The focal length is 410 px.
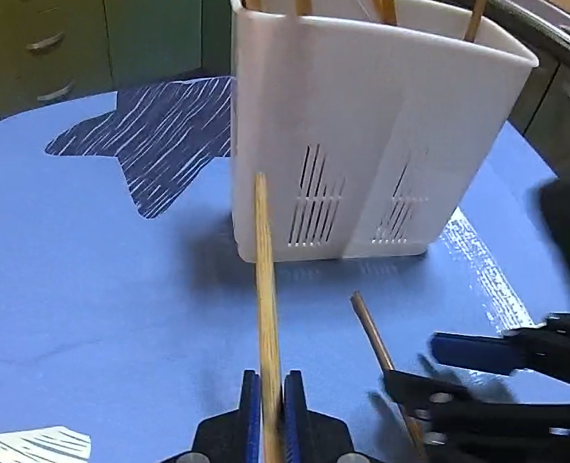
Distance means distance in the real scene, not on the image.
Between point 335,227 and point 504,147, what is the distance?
28.3 cm

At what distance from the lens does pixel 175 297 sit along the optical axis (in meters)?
0.236

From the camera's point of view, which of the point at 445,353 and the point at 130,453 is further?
the point at 445,353

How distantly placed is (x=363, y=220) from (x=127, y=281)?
146 mm

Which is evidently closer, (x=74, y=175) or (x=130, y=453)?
(x=130, y=453)

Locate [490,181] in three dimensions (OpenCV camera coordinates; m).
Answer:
(0.193, -0.052, 0.354)

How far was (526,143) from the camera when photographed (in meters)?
0.419

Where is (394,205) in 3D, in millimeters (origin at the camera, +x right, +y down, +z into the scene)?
(62, -16, 230)

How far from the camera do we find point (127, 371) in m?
0.201

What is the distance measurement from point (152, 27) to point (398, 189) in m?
1.533

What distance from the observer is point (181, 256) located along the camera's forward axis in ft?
0.840

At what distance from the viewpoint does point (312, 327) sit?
233mm

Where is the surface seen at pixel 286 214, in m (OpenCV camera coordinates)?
(0.001, -0.009, 0.223)

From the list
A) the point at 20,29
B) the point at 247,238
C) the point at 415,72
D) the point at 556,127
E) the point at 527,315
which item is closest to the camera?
the point at 415,72

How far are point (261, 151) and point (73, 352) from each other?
0.495 feet

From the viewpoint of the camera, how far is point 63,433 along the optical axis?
172 mm

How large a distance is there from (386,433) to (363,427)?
1.3 centimetres

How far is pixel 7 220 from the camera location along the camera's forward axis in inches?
10.35

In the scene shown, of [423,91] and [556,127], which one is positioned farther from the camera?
[556,127]

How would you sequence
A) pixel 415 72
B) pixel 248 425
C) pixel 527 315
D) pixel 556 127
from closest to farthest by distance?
pixel 248 425 → pixel 415 72 → pixel 527 315 → pixel 556 127

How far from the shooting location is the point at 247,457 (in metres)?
0.080

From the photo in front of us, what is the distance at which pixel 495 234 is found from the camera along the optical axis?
0.307 meters

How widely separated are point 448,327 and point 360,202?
0.331 feet
